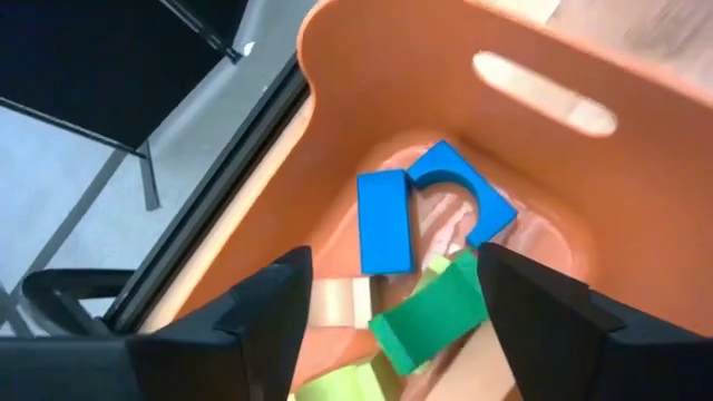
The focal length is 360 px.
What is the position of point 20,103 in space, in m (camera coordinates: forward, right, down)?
(1.014, -0.961, -0.287)

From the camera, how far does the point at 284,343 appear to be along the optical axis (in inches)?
3.29

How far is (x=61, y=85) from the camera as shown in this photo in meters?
1.048

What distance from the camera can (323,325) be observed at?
22.3 cm

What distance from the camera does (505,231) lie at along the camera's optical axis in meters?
0.205

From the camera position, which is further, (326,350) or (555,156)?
(326,350)

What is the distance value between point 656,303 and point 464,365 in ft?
0.288

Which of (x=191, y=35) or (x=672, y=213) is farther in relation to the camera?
(x=191, y=35)

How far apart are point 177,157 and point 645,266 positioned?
4.709 feet

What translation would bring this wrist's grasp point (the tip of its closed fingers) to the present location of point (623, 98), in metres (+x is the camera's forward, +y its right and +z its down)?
(0.008, 0.077, -0.054)

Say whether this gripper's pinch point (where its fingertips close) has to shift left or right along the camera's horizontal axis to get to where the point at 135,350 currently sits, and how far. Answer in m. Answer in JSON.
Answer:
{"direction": "left", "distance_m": 0.034}

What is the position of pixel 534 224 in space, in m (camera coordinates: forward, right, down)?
(0.210, 0.102, 0.012)

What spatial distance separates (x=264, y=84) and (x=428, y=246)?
1204mm

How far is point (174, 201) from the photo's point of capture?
1.299 metres

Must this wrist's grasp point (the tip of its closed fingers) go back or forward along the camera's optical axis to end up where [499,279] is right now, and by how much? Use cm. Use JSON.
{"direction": "back", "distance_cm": 2.0}

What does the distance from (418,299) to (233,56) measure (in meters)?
1.388

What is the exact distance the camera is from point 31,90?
100.9 centimetres

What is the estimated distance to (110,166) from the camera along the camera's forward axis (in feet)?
4.656

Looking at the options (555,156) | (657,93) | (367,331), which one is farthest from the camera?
(367,331)

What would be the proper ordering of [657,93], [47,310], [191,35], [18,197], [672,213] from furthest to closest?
[18,197]
[191,35]
[47,310]
[672,213]
[657,93]

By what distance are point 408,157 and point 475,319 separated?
0.356 feet

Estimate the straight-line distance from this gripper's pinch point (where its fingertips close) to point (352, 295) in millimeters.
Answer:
112

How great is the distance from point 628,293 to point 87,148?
1.829 m

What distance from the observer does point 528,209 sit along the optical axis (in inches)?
8.34

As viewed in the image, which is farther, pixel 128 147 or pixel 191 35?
pixel 128 147

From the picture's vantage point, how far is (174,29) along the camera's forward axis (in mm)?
1136

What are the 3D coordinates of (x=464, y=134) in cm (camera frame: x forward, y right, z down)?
(21.4, 6.2, -4.1)
